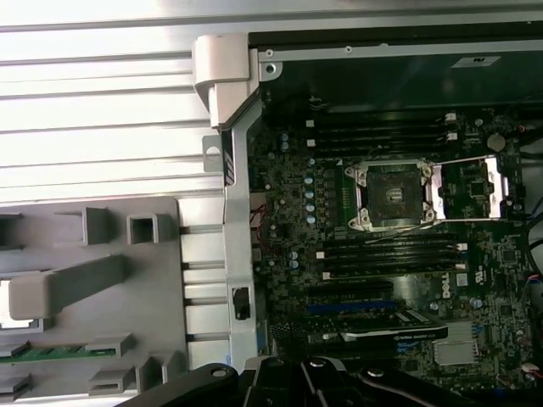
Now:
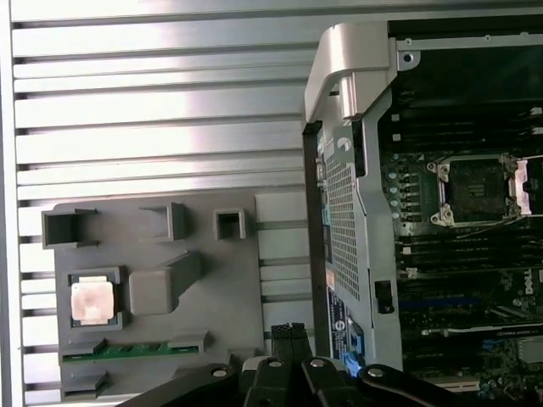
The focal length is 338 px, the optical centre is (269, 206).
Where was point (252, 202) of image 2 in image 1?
[174, 206]
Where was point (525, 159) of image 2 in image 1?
[440, 165]
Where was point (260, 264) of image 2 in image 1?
[182, 268]
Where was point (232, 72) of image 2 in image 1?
[157, 78]
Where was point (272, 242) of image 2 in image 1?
[197, 245]
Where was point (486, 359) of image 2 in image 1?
[403, 361]
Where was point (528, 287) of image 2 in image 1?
[445, 290]
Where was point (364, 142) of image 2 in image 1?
[233, 152]
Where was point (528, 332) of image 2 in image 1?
[425, 336]
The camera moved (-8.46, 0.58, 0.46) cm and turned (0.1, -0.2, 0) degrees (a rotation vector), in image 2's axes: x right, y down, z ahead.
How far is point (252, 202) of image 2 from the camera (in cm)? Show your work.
In image 1: (174, 206)
Lens distortion: small
With the camera's turn undone = (174, 206) rotated by (-0.1, 0.2, 0) degrees = (175, 207)
Parallax in x = 175 - 252 = -77 px
Pixels from centre = 175 - 269 = -94 px
Depth = (focal length · move right - pixels from centre · move ahead) / parallax = (338 · (-8.46) - (-94) · 0.46) / (-77) = (-2859.48 - (-43.24)) / (-77) = -2816.24 / (-77) = 36.6 cm
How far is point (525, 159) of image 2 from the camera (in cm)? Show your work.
In image 1: (440, 165)
Lens distortion: small
With the camera's turn undone = (440, 165) rotated by (-0.1, 0.2, 0) degrees = (441, 166)
Parallax in x = 441 - 525 = -84 px
Pixels from centre = 441 - 269 = 172 px
Depth = (focal length · move right - pixels from centre · move ahead) / parallax = (338 · (-8.46) - 172 · 0.46) / (-84) = (-2859.48 - 79.12) / (-84) = -2938.6 / (-84) = 35.0 cm
